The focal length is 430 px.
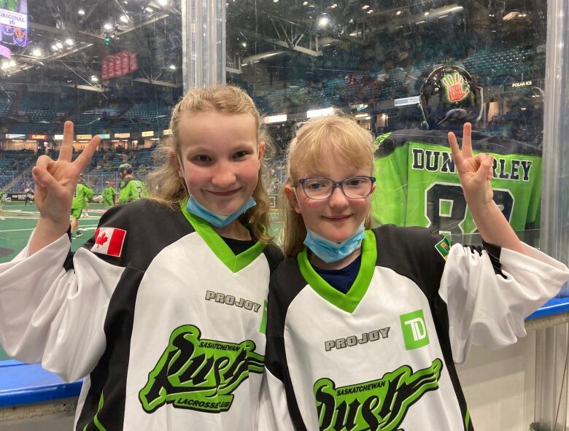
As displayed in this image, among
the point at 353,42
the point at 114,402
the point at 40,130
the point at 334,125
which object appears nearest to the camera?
the point at 114,402

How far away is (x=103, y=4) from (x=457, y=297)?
4.47ft

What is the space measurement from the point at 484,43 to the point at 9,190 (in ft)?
6.67

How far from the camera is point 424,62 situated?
1.94 meters

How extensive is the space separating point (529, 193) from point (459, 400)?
4.67ft

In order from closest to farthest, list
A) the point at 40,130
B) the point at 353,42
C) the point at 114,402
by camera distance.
the point at 114,402, the point at 40,130, the point at 353,42

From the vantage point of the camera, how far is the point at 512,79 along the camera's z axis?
201 centimetres

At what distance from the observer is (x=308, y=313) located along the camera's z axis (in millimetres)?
884

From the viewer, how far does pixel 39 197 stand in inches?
31.2

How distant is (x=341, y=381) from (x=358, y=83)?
1.39 meters

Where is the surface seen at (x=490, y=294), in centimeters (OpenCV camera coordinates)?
(42, 16, 88)

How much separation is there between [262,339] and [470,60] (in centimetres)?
173

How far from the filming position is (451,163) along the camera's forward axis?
1925mm

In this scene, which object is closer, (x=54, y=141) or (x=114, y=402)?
(x=114, y=402)

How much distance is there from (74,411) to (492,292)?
973 millimetres

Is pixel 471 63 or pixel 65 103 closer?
pixel 65 103

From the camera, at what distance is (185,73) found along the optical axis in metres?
1.45

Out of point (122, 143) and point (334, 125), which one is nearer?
point (334, 125)

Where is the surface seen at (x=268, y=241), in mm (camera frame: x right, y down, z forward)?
(-37, 62, 1015)

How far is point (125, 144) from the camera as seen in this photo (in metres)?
1.41

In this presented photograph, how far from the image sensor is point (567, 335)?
1833mm

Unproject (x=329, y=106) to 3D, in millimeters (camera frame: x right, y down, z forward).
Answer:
(188, -456, 1799)

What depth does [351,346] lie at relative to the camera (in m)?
0.87
